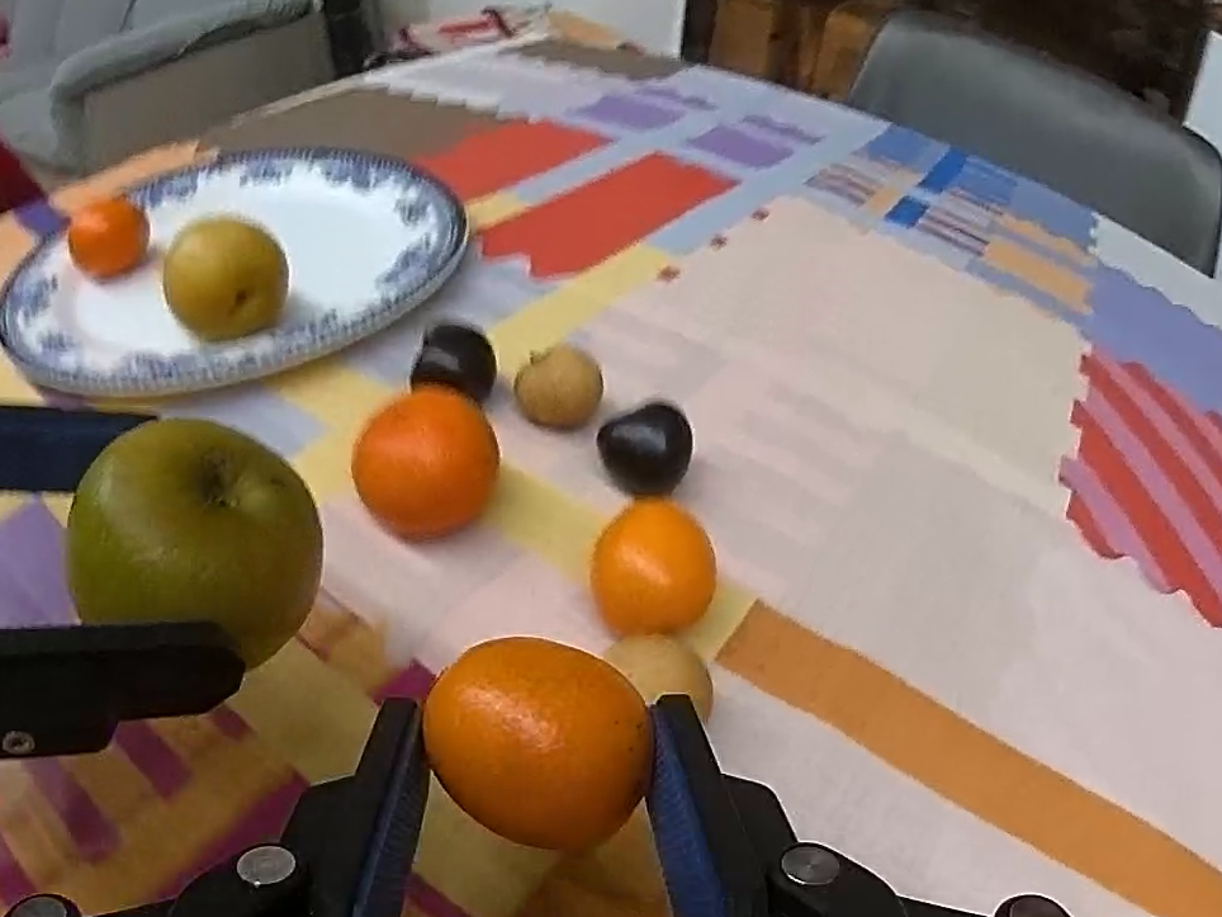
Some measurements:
If a laser dot intended for the tan fruit at (559, 387) fell on the yellow pear, would the dot be off to the left or right of where it should be?
left
Sweeping the tan fruit at (559, 387) away from the green apple means moving it which way in the image, left or right?
right
Compared with panning left, does panning the camera right carry less or more chance of the green apple blocking the middle of the view?
less
Which of the yellow pear or the orange at (540, 742) would a ball rolled straight from the camera at constant speed hit first, if aimed at each in turn?
the orange
If the only one of the orange at (540, 742) and the yellow pear left unmoved is the one nearest the lens, is the yellow pear left unmoved?
no
In the camera image, which way should you move to go from the orange at (540, 742) toward the yellow pear, left or right?
left
